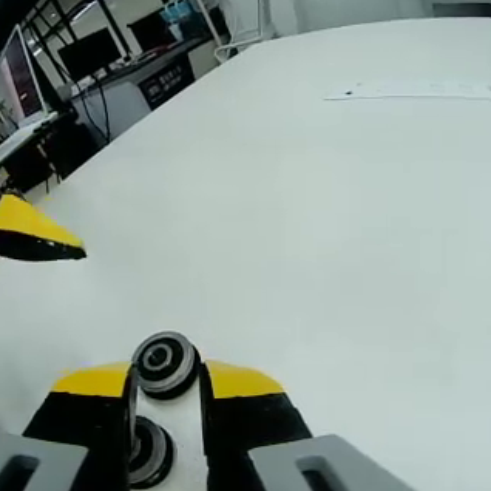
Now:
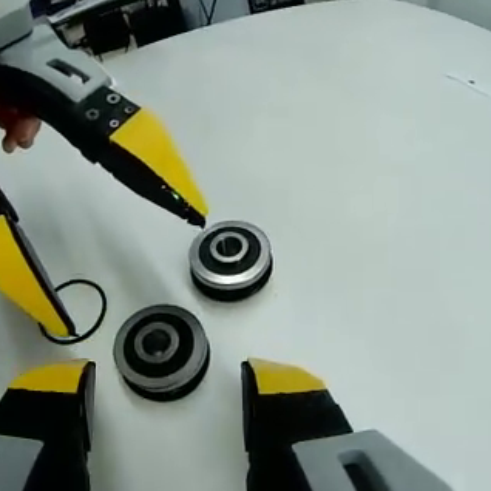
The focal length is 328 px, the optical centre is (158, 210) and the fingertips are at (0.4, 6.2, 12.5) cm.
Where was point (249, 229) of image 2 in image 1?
[172, 337]
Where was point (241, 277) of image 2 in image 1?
[175, 375]
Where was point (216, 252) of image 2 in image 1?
[150, 365]
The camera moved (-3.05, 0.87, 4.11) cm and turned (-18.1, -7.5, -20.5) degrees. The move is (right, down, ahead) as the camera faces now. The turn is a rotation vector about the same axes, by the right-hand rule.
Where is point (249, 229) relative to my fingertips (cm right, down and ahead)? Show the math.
In image 1: (172, 337)
Lens distortion: too large to triangulate
Depth: about 16.7 cm
Right of the camera = (x - centre x) * depth / focal length = (249 - 158) * 16.7 / 328 = 4.6 cm
Down from the camera = (y - centre y) * depth / focal length = (229 - 210) * 16.7 / 328 = 1.0 cm
Offset = (right, down, depth) - fingertips = (4.6, 1.0, 16.7) - (0.4, 6.2, 12.5) = (4.2, -5.2, 4.2) cm
Between the fingers? no
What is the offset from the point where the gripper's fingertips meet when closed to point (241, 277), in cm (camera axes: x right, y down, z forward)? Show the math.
In image 1: (175, 375)
Lens distortion: too large to triangulate
Depth: about 14.8 cm
Right of the camera: about 3.9 cm
Down from the camera: about 3.1 cm
Offset = (right, down, depth) - fingertips = (3.9, 3.1, 14.8) - (0.4, 6.2, 12.5) = (3.5, -3.1, 2.3) cm
Between the fingers? no
